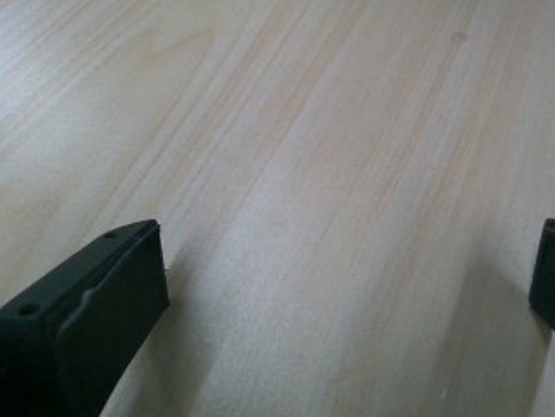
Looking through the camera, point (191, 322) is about 10 cm away.
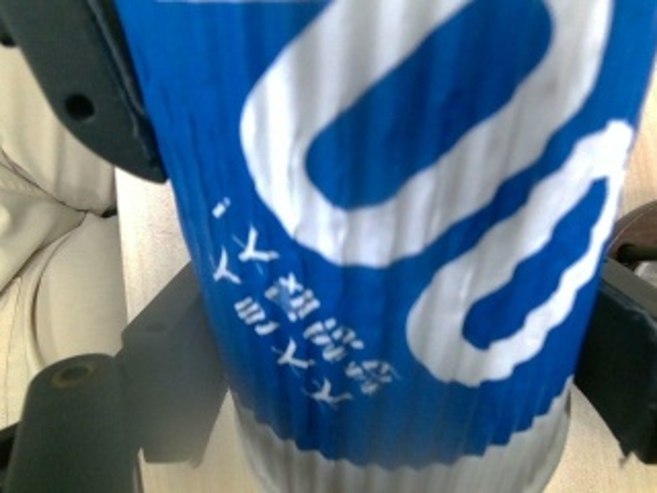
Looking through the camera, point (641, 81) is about 4 cm away.
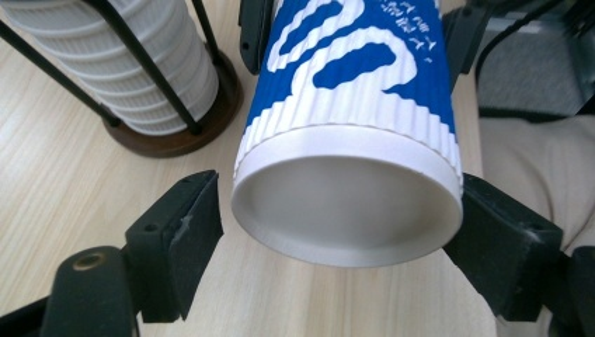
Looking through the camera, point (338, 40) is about 7 cm away.
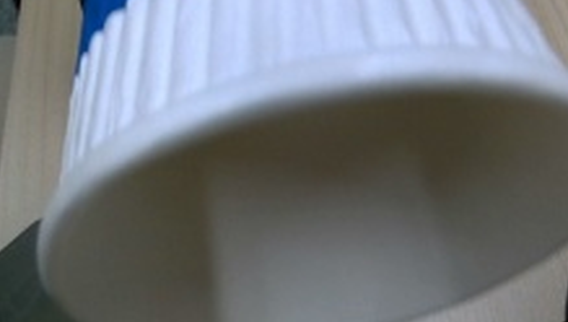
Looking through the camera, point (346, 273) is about 10 cm away.
